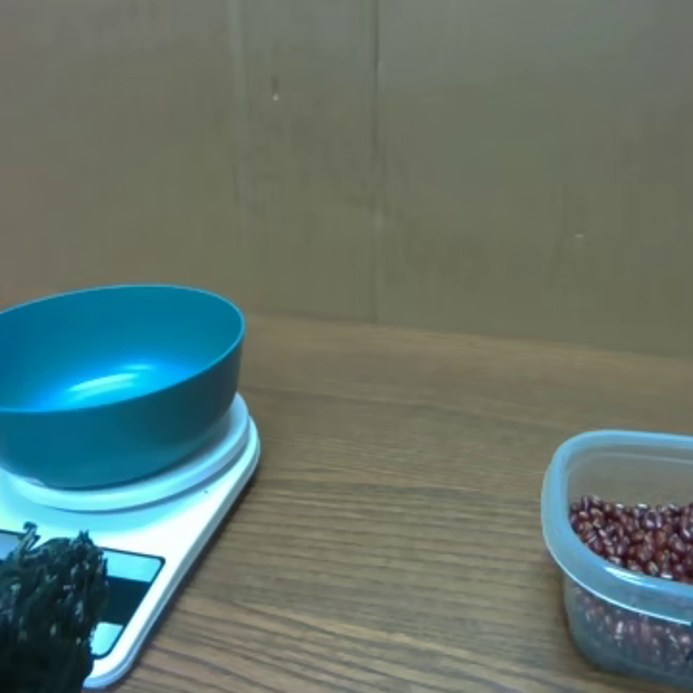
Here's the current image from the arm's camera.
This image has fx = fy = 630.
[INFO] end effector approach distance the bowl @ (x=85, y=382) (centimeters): 30.2
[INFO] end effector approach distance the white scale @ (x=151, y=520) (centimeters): 19.6
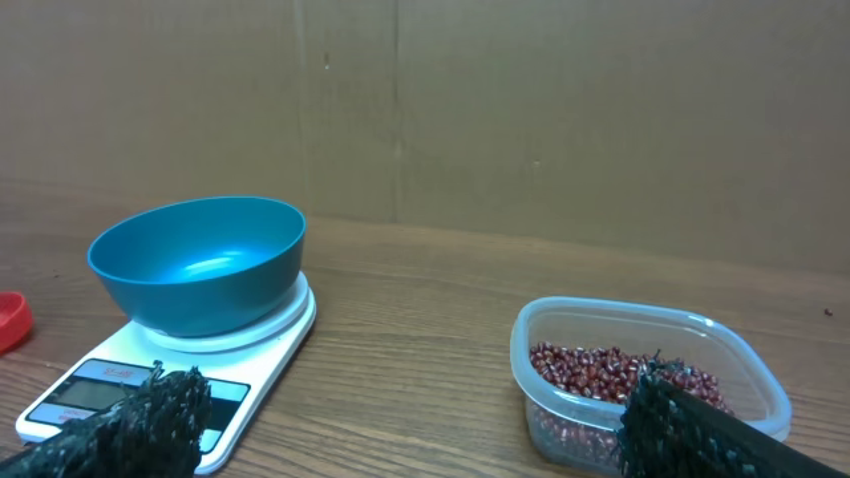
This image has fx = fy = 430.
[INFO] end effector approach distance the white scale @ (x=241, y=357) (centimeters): 19.7
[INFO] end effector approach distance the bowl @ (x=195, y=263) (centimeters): 30.2
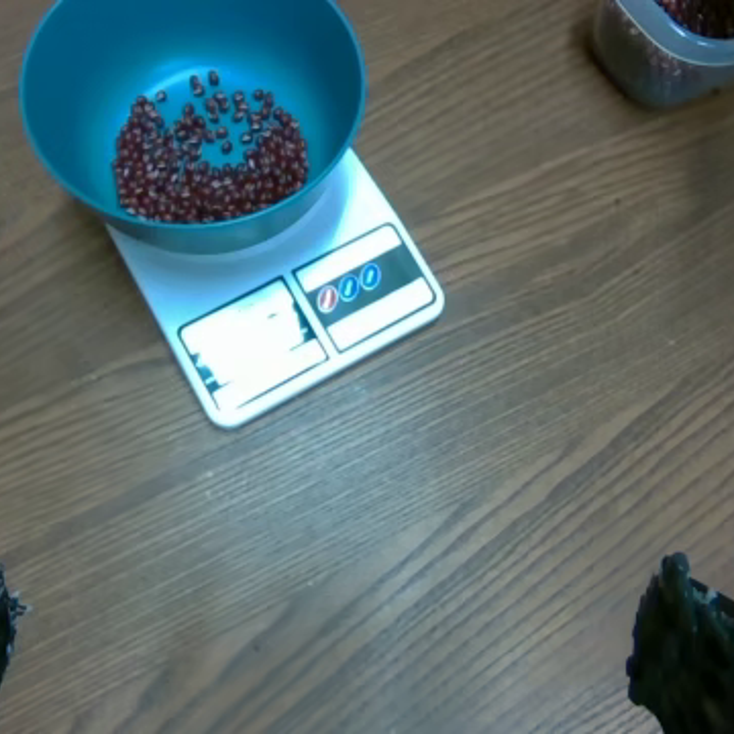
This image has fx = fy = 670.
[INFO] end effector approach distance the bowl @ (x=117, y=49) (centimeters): 33.6
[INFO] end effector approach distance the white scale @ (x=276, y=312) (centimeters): 27.9
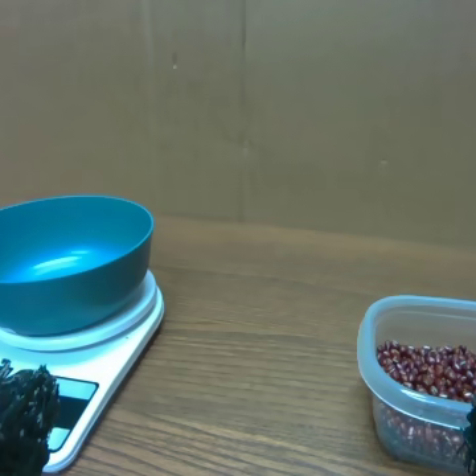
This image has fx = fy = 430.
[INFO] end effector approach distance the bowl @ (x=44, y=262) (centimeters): 30.2
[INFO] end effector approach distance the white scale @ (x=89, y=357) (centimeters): 19.6
